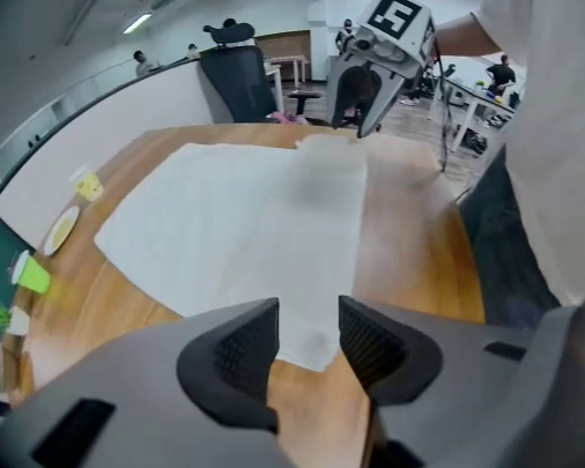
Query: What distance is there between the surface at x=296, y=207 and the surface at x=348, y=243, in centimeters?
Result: 8.5
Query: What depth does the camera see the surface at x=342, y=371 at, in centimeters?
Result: 13.2
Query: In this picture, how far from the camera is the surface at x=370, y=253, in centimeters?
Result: 19.0
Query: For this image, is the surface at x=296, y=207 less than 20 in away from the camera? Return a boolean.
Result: True
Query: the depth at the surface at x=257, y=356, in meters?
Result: 0.083
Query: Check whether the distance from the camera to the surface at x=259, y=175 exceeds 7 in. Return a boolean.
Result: True
